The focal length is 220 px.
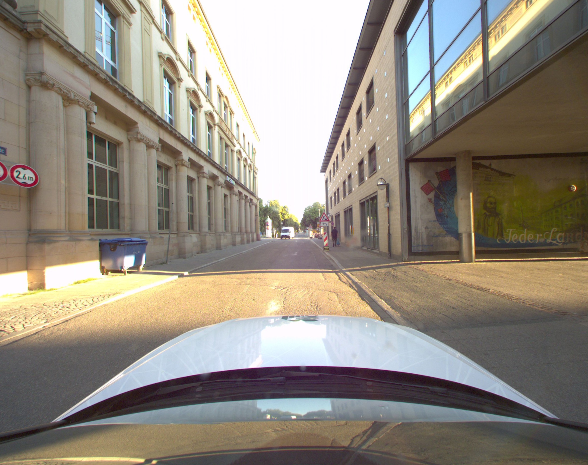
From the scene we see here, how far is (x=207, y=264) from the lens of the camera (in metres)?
11.5

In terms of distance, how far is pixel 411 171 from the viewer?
9.23 m

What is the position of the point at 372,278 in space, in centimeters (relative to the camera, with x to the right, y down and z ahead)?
(244, 141, 695)

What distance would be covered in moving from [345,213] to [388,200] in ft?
37.5

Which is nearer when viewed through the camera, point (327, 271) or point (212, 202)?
point (327, 271)

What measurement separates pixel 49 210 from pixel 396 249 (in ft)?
39.5

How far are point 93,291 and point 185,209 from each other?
8.25 metres

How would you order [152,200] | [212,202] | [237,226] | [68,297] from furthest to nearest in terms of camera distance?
[237,226] → [212,202] → [152,200] → [68,297]

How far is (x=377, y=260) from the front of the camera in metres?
10.0

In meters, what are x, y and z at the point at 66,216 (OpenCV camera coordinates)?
(-6.98, -0.50, 6.97)

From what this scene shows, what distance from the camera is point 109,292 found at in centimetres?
627

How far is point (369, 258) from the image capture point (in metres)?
11.0

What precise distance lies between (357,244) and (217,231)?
1186 centimetres

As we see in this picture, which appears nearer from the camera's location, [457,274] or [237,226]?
[457,274]

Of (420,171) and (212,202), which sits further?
(212,202)

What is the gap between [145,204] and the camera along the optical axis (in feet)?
34.0

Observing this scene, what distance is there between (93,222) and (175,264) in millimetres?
3625

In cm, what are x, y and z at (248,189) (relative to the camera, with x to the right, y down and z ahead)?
(-603, -562, 2974)

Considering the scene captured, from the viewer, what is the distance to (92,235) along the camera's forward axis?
8.21 m

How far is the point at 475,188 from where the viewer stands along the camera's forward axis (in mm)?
9143

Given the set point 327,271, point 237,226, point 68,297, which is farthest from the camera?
point 237,226

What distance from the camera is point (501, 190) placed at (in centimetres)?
910

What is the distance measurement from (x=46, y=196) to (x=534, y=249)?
1708 cm
